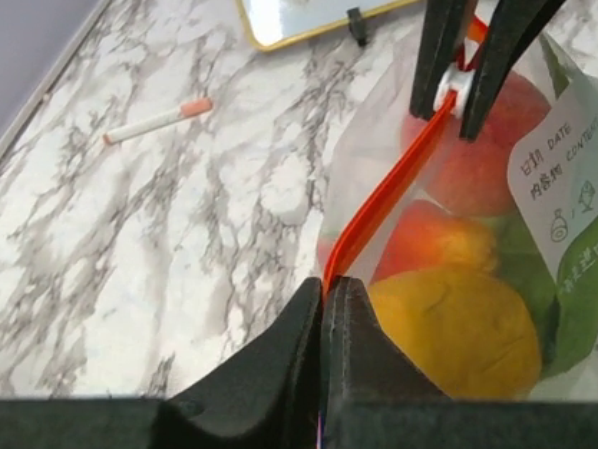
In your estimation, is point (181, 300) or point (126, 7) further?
point (126, 7)

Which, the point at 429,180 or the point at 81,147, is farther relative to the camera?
the point at 81,147

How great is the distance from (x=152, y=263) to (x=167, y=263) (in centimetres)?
1.5

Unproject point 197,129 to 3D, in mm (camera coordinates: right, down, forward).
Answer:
(-102, -97, 645)

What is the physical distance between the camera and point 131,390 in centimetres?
49.0

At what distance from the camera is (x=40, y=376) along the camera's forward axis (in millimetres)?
532

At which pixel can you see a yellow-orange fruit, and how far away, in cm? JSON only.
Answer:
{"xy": [456, 327], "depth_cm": 20.9}

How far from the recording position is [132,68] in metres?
0.756

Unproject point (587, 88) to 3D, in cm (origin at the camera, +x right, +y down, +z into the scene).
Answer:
(11.9, -5.6, 24.4)

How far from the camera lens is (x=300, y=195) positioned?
0.544 meters

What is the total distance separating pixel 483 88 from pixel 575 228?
89mm

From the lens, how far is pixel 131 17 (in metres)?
0.828

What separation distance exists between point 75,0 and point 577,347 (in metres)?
0.828

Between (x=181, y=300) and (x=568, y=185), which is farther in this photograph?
(x=181, y=300)

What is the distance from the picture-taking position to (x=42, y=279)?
1.965 ft

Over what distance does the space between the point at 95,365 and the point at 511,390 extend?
384 millimetres

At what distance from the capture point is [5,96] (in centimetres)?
78.7

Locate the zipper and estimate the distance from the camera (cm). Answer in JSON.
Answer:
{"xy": [390, 185], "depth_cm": 16.4}

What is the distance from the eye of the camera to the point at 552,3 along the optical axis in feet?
0.532

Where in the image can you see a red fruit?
[482,142]
